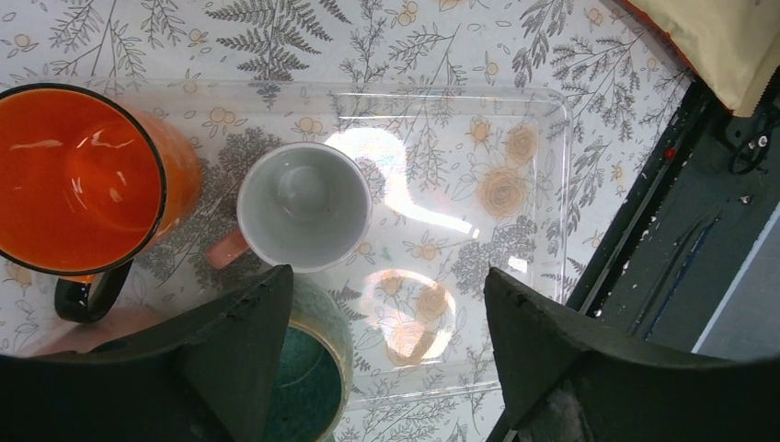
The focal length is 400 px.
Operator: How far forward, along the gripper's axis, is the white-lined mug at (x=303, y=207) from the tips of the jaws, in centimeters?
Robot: Around 11 cm forward.
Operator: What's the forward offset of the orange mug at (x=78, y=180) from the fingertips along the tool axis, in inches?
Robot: Approx. 4 in.
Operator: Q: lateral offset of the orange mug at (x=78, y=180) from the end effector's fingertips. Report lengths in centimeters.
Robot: Roughly 20 cm to the left.
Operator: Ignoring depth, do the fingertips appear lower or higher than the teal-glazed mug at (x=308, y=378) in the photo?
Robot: The fingertips are higher in the photo.
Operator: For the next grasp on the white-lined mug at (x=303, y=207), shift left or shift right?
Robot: I'm going with left.
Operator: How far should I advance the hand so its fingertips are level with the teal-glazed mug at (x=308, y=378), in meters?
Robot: 0.02 m forward.
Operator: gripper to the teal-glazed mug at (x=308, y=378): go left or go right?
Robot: Left.
